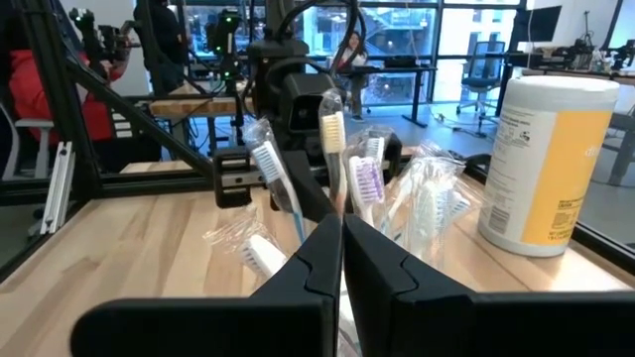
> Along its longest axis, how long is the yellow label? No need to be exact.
Approx. 6 inches.
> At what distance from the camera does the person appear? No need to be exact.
Approx. 65 inches.
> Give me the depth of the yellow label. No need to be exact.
Approx. 14 inches.
